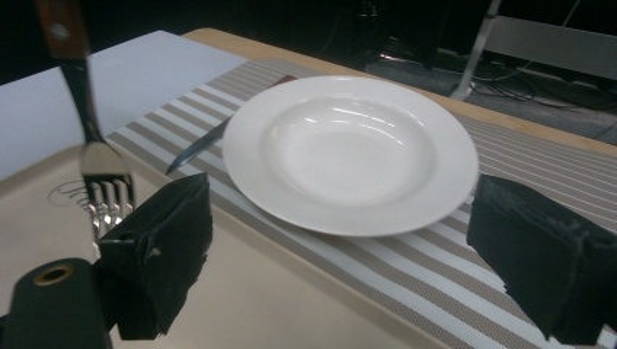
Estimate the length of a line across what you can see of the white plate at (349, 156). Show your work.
Physical span ≈ 20.2 cm
Edges: (223, 149), (476, 163)
Span in pixels = √((476 - 223)² + (163 - 149)²) = 253 px
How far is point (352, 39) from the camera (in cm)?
164.7
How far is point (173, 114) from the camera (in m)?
0.354
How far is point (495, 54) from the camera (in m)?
1.824
